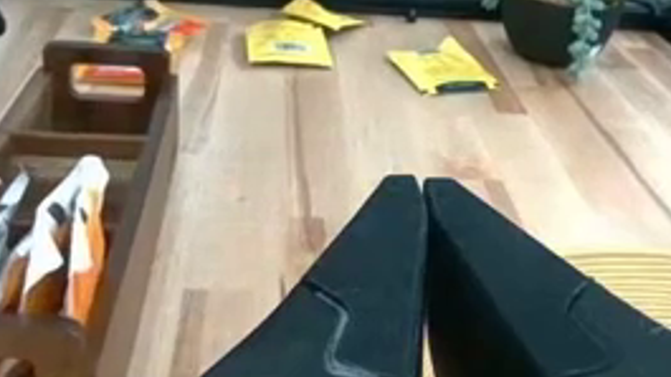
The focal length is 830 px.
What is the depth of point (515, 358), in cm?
6.8
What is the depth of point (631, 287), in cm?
40.5
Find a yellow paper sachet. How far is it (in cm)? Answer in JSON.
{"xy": [279, 39], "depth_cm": 66.2}
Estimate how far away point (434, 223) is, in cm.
9.1
